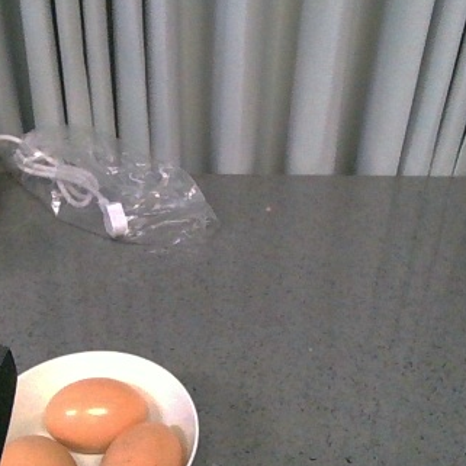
* **hand-frame displacement to the top egg:** Left: 6.5 centimetres, down: 17.6 centimetres, forward: 15.2 centimetres
